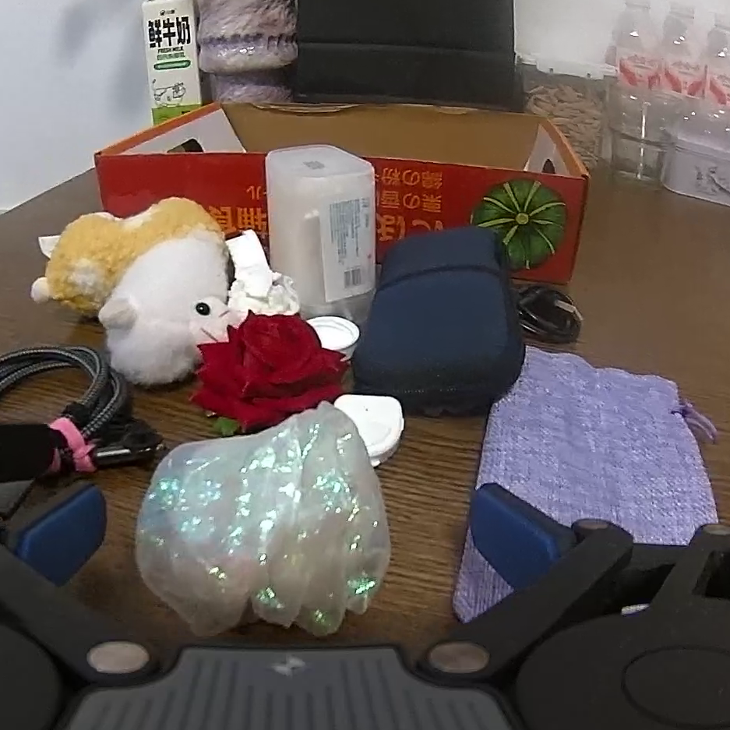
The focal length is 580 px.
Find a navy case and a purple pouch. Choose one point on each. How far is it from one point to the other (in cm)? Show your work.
Navy case: pixel (443, 334), depth ~ 23.3 cm
Purple pouch: pixel (582, 440), depth ~ 20.9 cm
Difference in the image plane ~ 6.8 cm
Depth difference = 23.3 - 20.9 = 2.4 cm
Distance = sqrt(difference in the image plane**2 + depth difference**2) = sqrt(6.8**2 + 2.4**2) = 7.2 cm
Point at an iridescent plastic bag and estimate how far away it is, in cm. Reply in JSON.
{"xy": [274, 524], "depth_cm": 12.8}
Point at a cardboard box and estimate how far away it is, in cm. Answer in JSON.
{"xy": [508, 173], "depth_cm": 30.6}
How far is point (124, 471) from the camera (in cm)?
21.8
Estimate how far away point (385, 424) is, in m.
0.217
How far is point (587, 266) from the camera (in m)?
0.363
